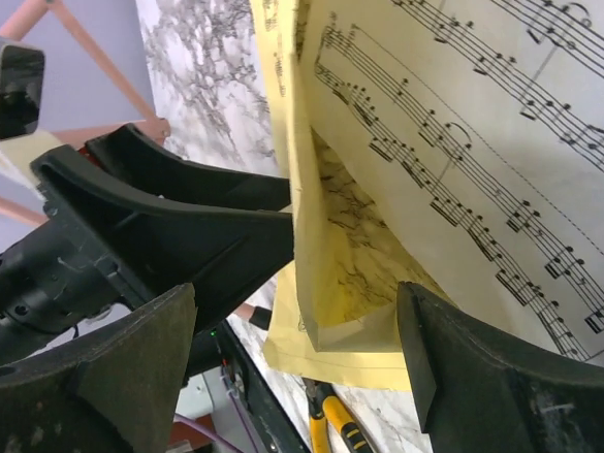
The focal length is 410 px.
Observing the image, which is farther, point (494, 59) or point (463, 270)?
point (463, 270)

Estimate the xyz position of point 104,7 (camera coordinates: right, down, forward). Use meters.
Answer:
(-0.301, -0.334, 0.630)

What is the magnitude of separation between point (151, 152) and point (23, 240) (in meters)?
0.087

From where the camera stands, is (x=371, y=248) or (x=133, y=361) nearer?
(x=133, y=361)

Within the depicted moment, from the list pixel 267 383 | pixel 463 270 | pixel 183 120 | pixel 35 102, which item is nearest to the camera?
pixel 463 270

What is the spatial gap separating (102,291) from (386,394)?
17.5 cm

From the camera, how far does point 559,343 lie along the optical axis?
0.443 feet

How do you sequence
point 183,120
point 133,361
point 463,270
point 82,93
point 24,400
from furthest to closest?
point 82,93, point 183,120, point 463,270, point 133,361, point 24,400

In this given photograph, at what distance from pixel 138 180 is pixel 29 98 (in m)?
0.074

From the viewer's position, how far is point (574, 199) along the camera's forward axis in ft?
0.394

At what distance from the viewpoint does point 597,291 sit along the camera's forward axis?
0.120m

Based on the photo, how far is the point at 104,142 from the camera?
9.80 inches

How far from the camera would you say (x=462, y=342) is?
0.278ft

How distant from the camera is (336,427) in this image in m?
0.291

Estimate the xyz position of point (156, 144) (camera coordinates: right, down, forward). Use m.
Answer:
(-0.095, -0.053, 0.268)

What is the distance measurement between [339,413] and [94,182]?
0.233 m

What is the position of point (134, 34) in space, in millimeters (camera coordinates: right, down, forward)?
(-268, -308, 660)

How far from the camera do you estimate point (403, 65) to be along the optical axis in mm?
170

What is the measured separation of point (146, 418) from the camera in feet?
0.335

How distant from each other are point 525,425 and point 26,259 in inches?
8.98

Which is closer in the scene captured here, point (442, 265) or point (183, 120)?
point (442, 265)

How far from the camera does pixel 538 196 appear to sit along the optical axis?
0.427ft

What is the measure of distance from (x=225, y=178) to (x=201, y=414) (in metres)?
0.810
